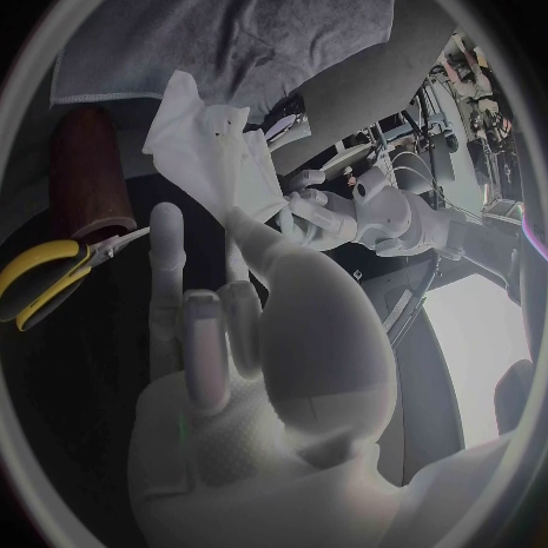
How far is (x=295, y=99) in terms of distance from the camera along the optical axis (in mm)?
232

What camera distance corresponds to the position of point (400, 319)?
0.610 metres

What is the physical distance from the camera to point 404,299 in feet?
2.080

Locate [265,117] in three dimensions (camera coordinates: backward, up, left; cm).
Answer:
(-25.1, 24.4, 1.4)

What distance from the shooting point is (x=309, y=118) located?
1.049 feet

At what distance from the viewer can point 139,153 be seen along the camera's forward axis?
6.10 inches

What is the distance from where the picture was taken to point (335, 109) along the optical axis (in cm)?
30.4

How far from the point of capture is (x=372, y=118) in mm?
397

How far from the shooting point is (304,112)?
0.283 m

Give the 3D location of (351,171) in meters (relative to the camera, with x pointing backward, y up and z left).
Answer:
(-1.721, 1.038, -0.992)

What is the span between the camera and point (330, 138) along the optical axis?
486 millimetres

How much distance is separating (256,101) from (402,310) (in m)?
0.861

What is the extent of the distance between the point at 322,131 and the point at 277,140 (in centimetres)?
18.3

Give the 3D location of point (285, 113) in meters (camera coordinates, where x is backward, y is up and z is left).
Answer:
(-0.257, 0.258, -0.026)
